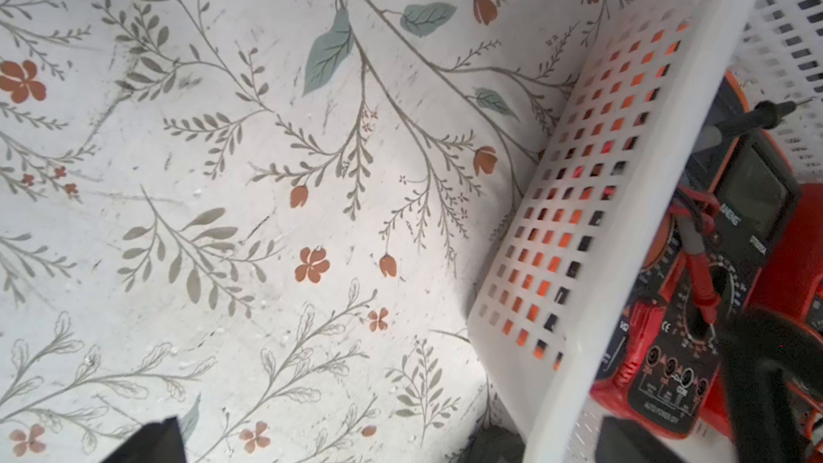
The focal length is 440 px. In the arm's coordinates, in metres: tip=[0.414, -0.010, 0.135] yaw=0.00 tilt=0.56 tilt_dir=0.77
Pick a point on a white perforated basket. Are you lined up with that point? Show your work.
White perforated basket: pixel (813, 4)
Spot straight below the gripper: (276, 288)
Error right in the picture: about 0.241 m
Error up in the picture: about 0.123 m
Picture right, in the arm's axes = (cos(yaw), sin(yaw)) = (cos(0.00), sin(0.00)) = (1.000, 0.000)
Picture up, in the arm's axes = (-sin(yaw), cos(yaw)) = (0.000, 1.000)
Move = error right * picture right + error up * picture up = 0.241 * (1.000, 0.000) + 0.123 * (0.000, 1.000) = (0.241, 0.123) m
New position = tip + move = (0.414, -0.010) + (0.241, 0.123) = (0.655, 0.113) m
Distance to move = sqrt(0.241^2 + 0.123^2) = 0.271 m
Lined up (within 0.02 m)? 0.271 >= 0.02, so no
